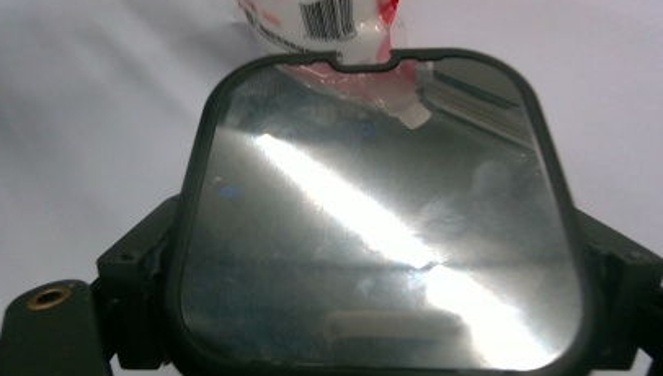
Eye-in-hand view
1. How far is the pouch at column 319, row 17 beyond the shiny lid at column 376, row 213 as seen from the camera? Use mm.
76 mm
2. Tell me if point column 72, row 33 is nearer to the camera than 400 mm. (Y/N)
Y
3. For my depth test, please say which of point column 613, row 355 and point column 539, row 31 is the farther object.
point column 539, row 31
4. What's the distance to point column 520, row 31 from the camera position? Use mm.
215 mm
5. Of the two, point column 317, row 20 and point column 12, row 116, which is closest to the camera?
point column 317, row 20
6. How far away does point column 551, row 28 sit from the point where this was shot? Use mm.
214 mm
